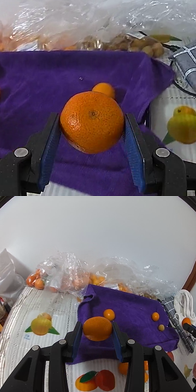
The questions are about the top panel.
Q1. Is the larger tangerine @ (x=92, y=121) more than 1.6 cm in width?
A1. yes

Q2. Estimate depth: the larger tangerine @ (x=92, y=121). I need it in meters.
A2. approximately 0.100 m

